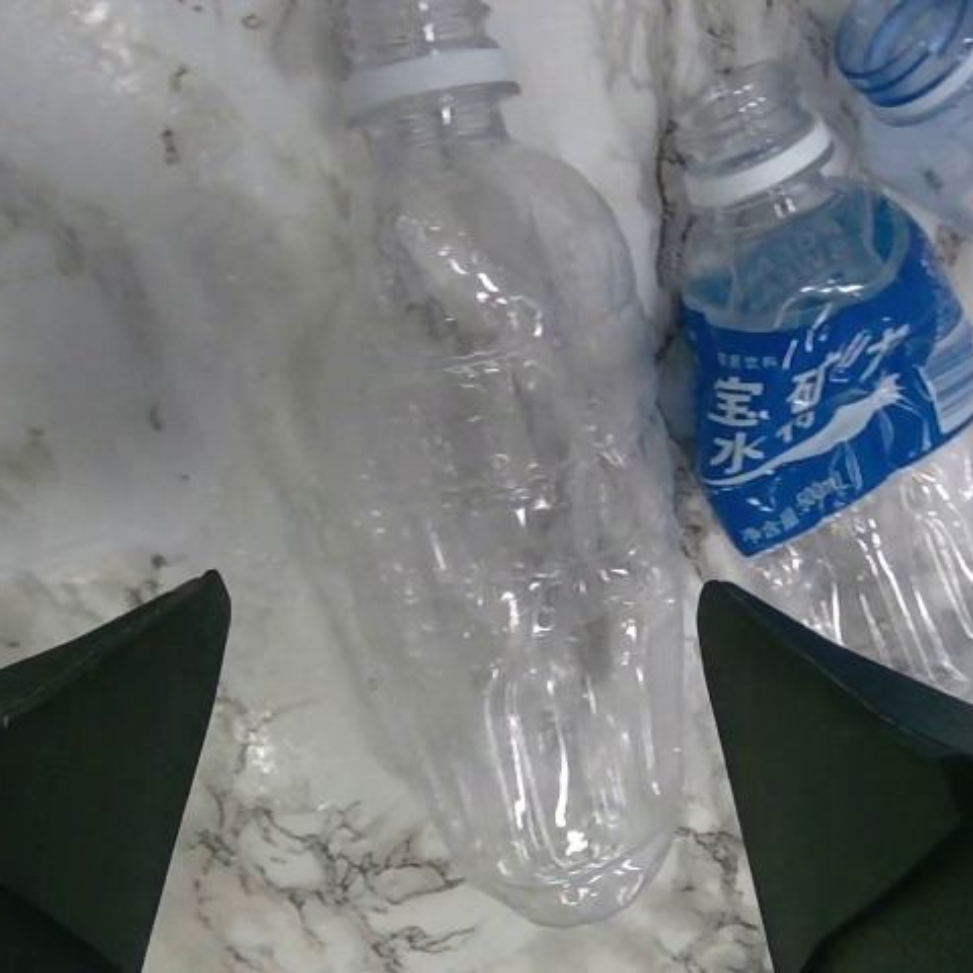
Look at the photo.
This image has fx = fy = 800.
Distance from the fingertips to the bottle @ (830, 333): 10 cm.
